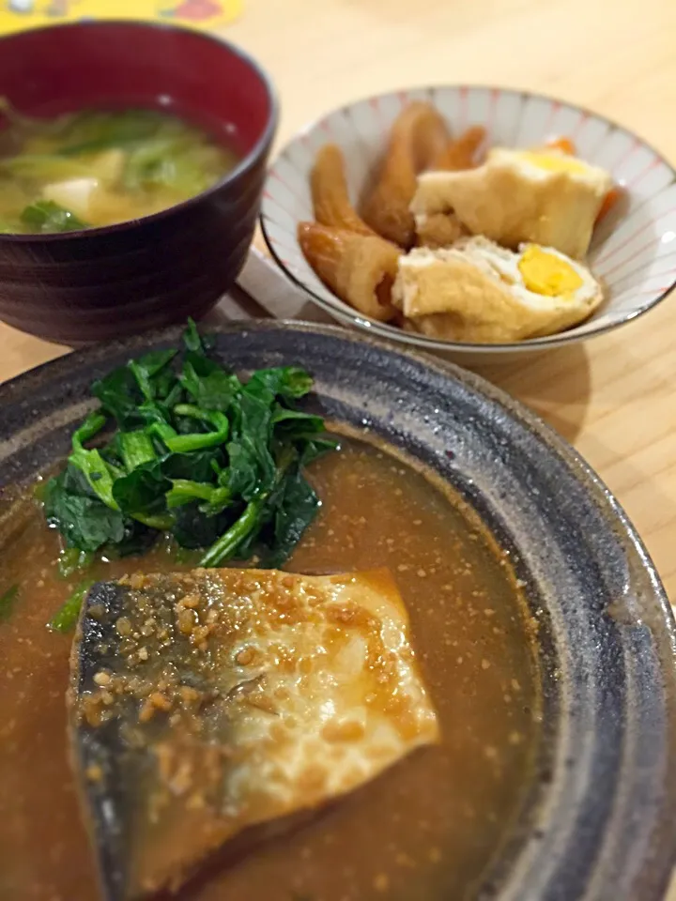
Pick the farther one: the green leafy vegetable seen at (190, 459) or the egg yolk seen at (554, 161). the egg yolk
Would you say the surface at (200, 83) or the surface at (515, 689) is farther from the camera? the surface at (200, 83)
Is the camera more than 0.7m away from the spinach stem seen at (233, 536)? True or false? false
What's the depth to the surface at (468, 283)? 0.346m
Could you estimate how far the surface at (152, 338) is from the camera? 0.336m
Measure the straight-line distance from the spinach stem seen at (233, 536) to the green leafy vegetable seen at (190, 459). 0.025m
